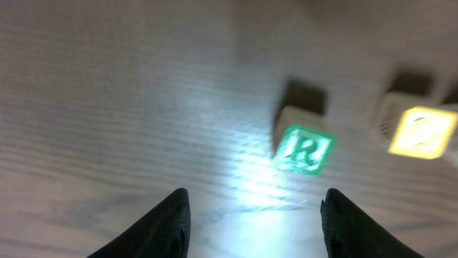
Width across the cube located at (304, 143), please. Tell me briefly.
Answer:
Close to 1.6 in.
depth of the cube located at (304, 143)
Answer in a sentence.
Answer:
The camera is 6.3 in from the cube located at (304, 143).
